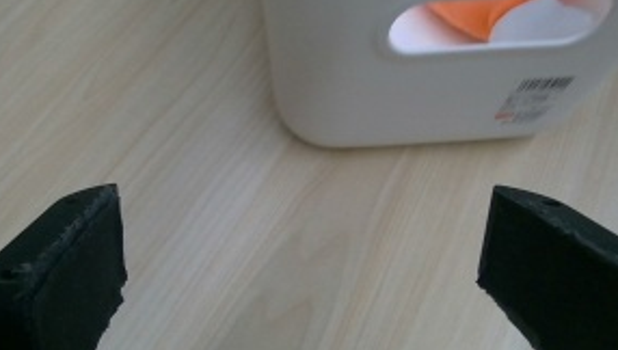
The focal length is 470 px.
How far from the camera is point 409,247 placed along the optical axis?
9.88 inches

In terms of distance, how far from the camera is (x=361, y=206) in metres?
0.26

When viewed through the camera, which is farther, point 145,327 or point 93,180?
point 93,180

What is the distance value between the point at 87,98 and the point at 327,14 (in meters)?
0.18

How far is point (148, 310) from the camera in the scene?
0.742 ft

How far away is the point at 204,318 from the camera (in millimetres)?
226

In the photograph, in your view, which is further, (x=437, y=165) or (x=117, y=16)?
(x=117, y=16)

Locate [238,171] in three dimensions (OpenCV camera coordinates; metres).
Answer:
(-0.041, -0.002, 0.268)

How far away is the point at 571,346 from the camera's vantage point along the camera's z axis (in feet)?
0.26

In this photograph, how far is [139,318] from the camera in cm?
22.4

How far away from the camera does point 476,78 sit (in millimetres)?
222

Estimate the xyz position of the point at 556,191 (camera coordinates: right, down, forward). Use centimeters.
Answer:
(13.5, 0.9, 27.2)

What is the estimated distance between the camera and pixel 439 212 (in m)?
0.26

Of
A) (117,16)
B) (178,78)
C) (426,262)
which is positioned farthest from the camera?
(117,16)

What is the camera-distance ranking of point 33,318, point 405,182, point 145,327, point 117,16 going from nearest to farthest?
1. point 33,318
2. point 145,327
3. point 405,182
4. point 117,16

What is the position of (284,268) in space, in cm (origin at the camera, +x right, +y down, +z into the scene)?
(-1.3, 4.9, 24.1)

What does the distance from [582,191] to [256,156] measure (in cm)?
18.2

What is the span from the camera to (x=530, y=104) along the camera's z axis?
0.24 m

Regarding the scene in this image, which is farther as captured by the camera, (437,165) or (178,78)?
(178,78)

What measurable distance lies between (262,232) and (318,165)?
0.171ft

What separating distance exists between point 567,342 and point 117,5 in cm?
34.3

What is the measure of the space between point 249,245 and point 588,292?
0.19 m

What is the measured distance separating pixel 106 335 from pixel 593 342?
0.21m
